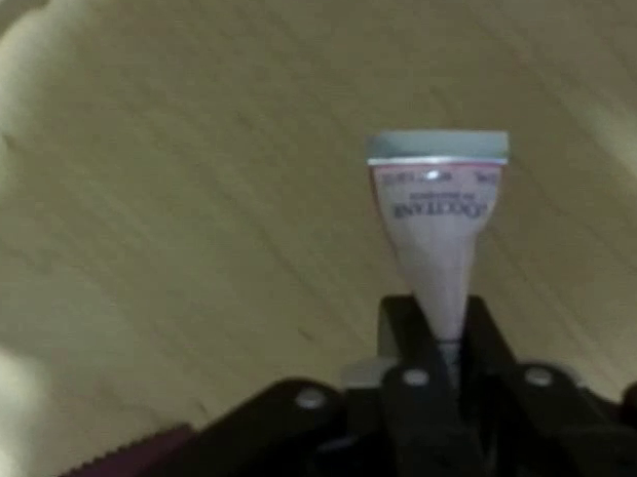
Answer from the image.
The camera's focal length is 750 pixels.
The white tube at (441, 201) sits fifteen centimetres from the camera.
By my estimate, the point at (172, 249) is twenty centimetres from the camera.
The camera is separated from the point at (24, 207) by twenty centimetres.
The estimated depth of the point at (204, 131) from the camera is nineteen centimetres.
Between the point at (24, 207) and the white tube at (441, 201), the distance is eleven centimetres.
From the viewpoint of this photo, the point at (548, 227) is nineteen centimetres away.
In camera coordinates, the point at (278, 251) has a depth of twenty centimetres.
